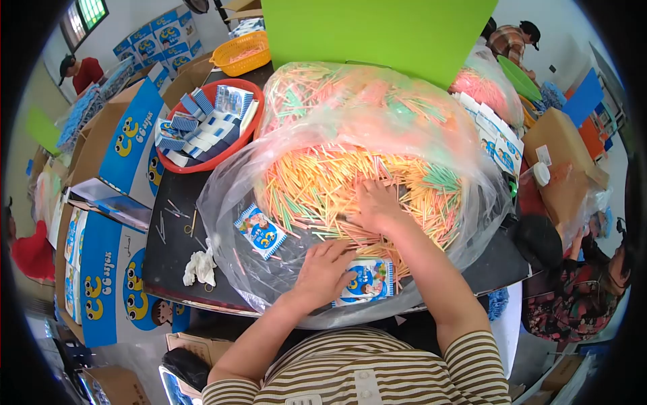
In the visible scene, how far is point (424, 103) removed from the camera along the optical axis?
1.387 ft

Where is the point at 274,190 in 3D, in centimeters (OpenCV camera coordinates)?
(-10.5, -2.4, 43.2)

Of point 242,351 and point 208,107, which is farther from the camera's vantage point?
point 208,107

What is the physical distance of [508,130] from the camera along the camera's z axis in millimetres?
508

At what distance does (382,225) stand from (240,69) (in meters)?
0.658

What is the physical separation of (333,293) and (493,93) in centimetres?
83.6

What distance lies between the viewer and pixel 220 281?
0.370 meters

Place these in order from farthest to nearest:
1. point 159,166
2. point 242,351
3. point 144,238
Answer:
point 159,166 > point 144,238 > point 242,351

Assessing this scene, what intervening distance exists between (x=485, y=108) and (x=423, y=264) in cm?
67.1

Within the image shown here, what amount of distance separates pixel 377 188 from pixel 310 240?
16.7 cm

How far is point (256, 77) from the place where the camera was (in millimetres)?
593

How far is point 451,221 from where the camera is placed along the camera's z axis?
1.348 feet

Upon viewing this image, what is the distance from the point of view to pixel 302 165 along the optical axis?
1.409 feet

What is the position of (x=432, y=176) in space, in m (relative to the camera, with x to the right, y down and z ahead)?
(0.250, -0.057, 0.436)

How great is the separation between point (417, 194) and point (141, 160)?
682 mm

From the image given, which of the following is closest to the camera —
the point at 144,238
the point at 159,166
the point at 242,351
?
the point at 242,351

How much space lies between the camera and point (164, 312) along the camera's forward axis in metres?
0.406

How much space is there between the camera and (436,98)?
1.406 feet

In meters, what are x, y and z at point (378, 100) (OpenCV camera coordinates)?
(0.119, -0.222, 0.411)

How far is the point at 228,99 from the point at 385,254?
0.505 m

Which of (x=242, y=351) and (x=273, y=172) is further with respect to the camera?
(x=273, y=172)

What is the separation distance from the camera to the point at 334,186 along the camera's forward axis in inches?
17.43
